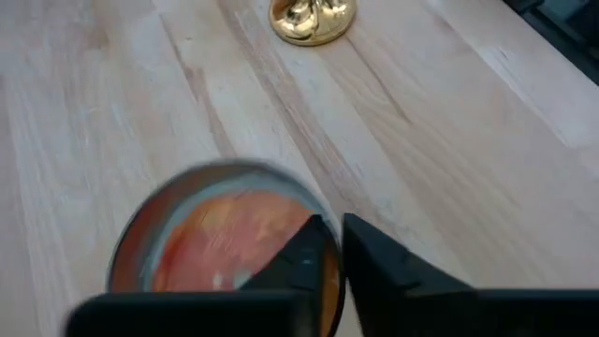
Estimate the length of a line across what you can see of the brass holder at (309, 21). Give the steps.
Actual span ≈ 6.2 cm
Edges: (270, 22), (350, 22)
Apparent span = 350 - 270 = 80 px
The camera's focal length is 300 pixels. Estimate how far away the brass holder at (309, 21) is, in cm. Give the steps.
Distance from the camera = focal length · actual span / apparent span = 300 · 6.2 / 80 = 23.2 cm
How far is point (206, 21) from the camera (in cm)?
25.2
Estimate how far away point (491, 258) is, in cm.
16.7
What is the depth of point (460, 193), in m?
0.181
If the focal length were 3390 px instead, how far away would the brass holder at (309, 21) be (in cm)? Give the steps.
Distance from the camera = focal length · actual span / apparent span = 3390 · 6.2 / 80 = 262.7 cm
